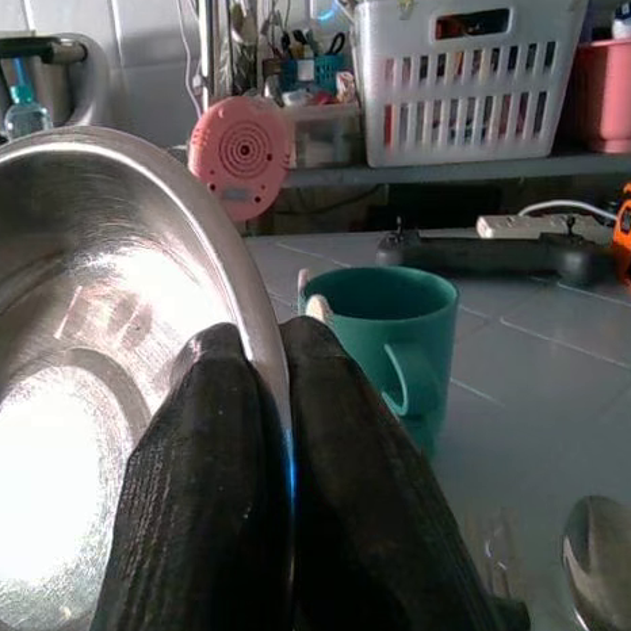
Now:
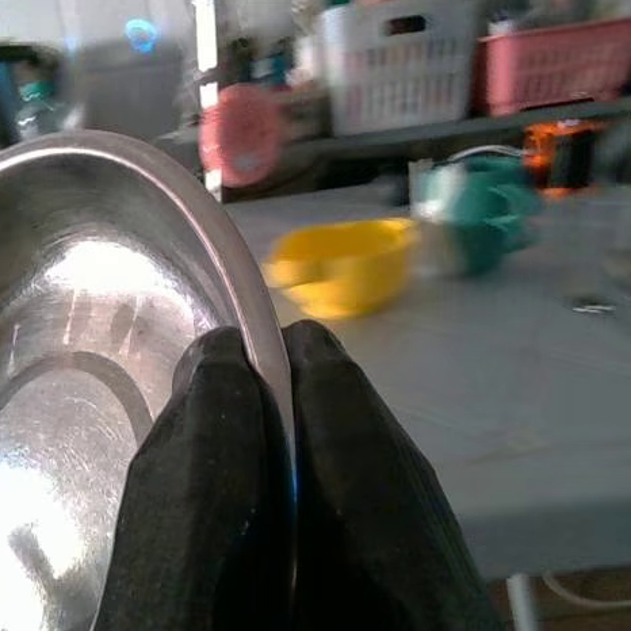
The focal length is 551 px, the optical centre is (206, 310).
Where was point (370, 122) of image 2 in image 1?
[416, 152]
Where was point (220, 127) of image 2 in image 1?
[210, 147]
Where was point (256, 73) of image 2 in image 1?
[302, 75]
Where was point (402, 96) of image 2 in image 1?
[464, 120]
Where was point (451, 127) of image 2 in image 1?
[535, 167]
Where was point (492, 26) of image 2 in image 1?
[617, 25]
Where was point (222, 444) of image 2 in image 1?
on the gripper
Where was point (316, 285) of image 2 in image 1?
hidden
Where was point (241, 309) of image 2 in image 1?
moved
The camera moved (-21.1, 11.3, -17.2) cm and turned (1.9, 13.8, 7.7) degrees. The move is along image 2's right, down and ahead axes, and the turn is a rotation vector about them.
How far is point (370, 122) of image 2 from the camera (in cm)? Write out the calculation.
In image 1: (416, 152)
Lens distortion: small
Without the rotation = (416, 152) rotated by (-1.9, -13.8, -7.7) degrees = (254, 163)
Parallax in x = 254 - 370 = -116 px
Pixels from centre = 254 - 206 = 48 px
Depth = (focal length · move right - pixels from centre · move ahead) / parallax = (551 · (-21.1) - 48 · (-17.2)) / (-116) = (-11626.1 - (-825.6)) / (-116) = -10800.5 / (-116) = 93.1 cm
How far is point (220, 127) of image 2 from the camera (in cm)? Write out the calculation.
In image 1: (210, 147)
Lens distortion: small
Without the rotation = (210, 147) rotated by (-1.9, -13.8, -7.7) degrees = (54, 172)
Parallax in x = 54 - 220 = -166 px
Pixels from centre = 54 - 206 = -152 px
Depth = (focal length · move right - pixels from centre · move ahead) / parallax = (551 · (-21.1) - (-152) · (-17.2)) / (-166) = (-11626.1 - 2614.4) / (-166) = -14240.5 / (-166) = 85.8 cm
